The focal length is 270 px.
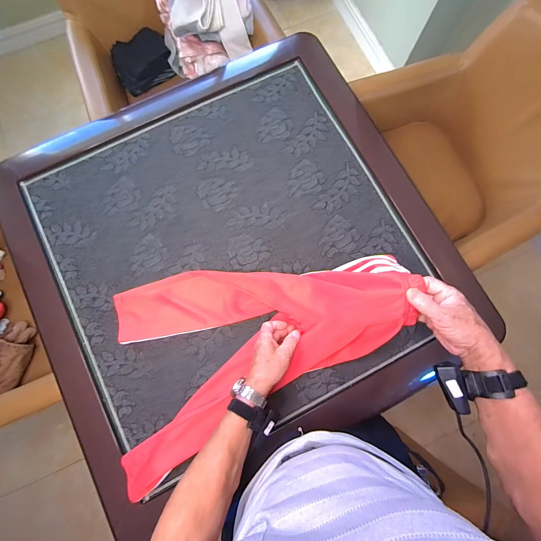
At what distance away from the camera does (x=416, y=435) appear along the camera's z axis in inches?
47.50

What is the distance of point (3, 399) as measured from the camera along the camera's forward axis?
809 millimetres

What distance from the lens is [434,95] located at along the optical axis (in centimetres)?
93.0

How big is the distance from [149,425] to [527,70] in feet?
4.315

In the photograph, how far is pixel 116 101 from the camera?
3.165 ft

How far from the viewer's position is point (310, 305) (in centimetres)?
54.9

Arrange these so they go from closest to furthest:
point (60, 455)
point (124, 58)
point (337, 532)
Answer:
1. point (337, 532)
2. point (124, 58)
3. point (60, 455)

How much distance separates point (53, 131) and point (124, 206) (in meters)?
1.476

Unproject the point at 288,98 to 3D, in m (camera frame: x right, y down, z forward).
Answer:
(0.046, -0.457, 0.743)

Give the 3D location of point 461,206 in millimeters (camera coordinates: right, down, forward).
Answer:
(701, -234, 1019)

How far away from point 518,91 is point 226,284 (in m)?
0.990

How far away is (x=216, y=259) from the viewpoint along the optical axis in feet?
2.154

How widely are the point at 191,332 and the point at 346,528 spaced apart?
1.489 ft

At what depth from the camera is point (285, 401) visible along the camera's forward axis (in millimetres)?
588

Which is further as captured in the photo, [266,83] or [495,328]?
[266,83]

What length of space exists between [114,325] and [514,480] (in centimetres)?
73.5

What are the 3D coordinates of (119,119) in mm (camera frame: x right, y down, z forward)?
(-425, -423, 779)

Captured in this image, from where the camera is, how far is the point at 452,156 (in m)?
0.994

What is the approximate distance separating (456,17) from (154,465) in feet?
6.444

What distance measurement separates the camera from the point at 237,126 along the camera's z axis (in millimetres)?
724

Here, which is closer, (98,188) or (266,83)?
(98,188)

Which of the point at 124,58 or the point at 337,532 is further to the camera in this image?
the point at 124,58

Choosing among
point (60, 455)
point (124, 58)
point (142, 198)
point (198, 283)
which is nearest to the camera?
point (198, 283)
